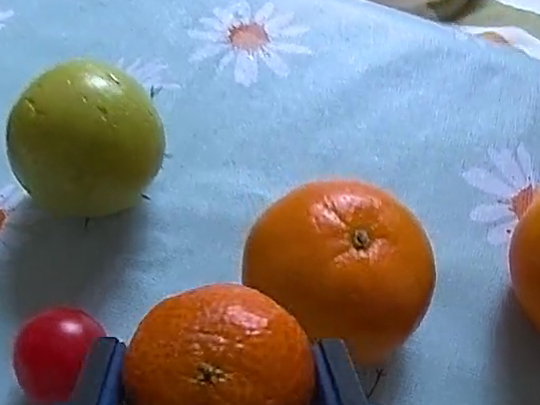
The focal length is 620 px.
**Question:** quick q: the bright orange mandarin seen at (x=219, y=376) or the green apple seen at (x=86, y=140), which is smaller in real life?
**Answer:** the bright orange mandarin

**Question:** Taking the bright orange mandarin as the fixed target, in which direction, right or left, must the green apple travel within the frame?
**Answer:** right

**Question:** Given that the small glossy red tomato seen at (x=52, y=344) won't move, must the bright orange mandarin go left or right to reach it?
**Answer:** left

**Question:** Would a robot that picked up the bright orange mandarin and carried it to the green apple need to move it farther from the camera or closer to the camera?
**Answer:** farther

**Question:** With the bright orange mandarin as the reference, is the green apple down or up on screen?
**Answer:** up

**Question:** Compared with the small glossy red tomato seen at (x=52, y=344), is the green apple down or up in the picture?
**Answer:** up

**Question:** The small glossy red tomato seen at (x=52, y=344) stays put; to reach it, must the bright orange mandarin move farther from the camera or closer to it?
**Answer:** farther

